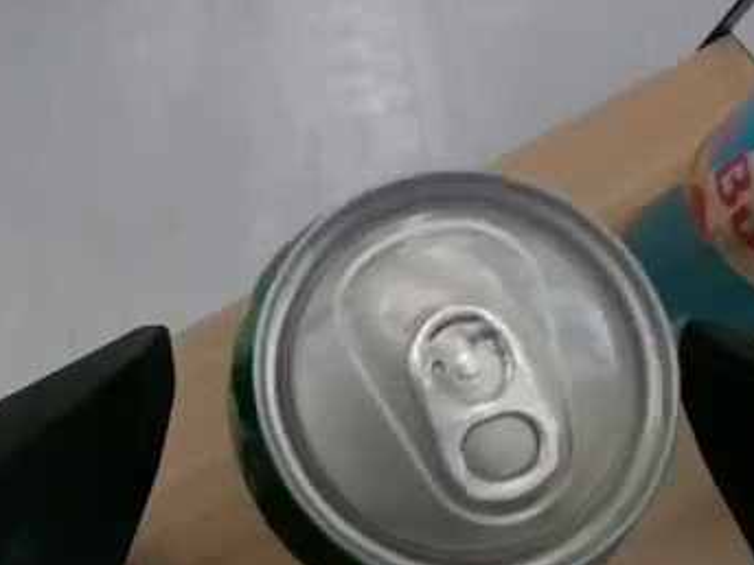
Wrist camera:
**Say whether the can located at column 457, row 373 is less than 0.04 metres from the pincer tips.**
yes

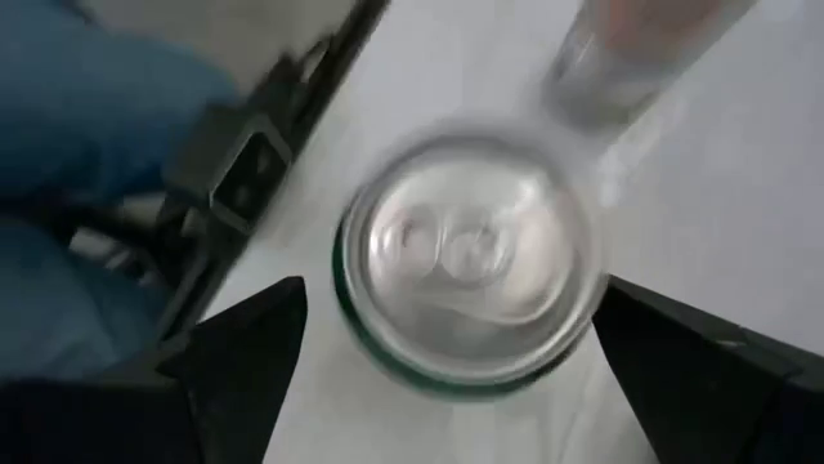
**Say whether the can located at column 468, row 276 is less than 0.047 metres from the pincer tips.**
yes

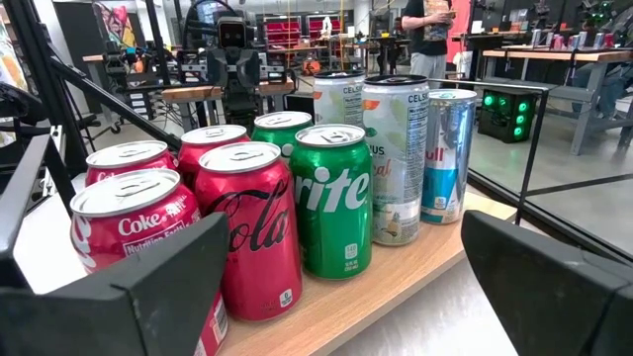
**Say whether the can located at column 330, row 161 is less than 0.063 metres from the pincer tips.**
no

